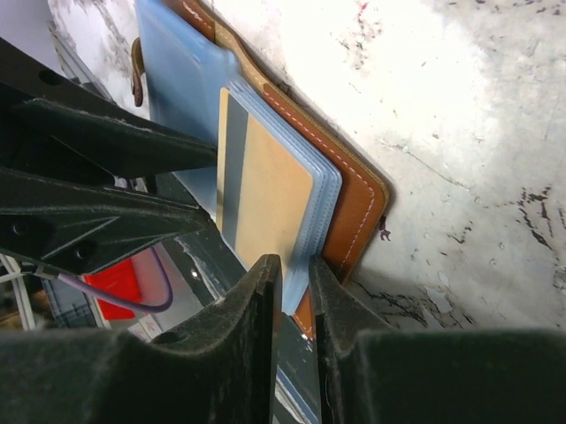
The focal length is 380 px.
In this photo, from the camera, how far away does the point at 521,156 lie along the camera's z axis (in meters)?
0.073

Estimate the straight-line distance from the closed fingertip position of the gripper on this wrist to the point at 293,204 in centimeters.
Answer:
2.6

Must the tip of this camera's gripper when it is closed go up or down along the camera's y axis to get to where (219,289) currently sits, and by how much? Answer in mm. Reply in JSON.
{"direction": "down", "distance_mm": 38}

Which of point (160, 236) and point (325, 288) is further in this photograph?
point (160, 236)

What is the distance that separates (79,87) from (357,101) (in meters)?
0.137

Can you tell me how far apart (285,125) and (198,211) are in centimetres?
6.4

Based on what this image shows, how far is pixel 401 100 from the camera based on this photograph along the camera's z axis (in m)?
0.093

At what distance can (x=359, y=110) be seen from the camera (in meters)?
0.106

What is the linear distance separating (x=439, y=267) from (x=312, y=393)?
0.146 metres

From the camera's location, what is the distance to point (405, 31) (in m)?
0.085

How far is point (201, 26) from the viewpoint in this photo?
0.529ft

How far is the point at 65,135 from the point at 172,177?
95 mm

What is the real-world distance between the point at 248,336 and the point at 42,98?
0.151m

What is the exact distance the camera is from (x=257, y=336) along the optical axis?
88 millimetres

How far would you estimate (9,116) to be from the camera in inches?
7.05

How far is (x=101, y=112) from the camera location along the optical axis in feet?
0.575

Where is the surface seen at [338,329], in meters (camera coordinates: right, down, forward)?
(0.011, 0.023, 0.075)

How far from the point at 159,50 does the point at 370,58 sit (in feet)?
0.413

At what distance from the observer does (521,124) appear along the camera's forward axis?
0.071m

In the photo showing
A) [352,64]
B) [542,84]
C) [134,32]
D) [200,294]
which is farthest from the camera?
[200,294]

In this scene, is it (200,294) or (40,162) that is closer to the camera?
(40,162)

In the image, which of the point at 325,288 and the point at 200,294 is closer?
the point at 325,288

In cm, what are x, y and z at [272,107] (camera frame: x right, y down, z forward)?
(-0.3, -3.7, 13.5)

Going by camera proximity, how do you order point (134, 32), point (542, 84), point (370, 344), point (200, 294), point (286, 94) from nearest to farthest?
point (370, 344) < point (542, 84) < point (286, 94) < point (134, 32) < point (200, 294)

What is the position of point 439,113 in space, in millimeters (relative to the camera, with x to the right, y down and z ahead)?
(36, -22, 85)

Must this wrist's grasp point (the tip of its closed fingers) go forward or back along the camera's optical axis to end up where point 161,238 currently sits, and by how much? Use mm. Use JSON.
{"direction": "forward", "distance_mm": 39}

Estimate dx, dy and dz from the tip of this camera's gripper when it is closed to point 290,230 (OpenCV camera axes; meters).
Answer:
(-0.002, -0.013, -0.003)
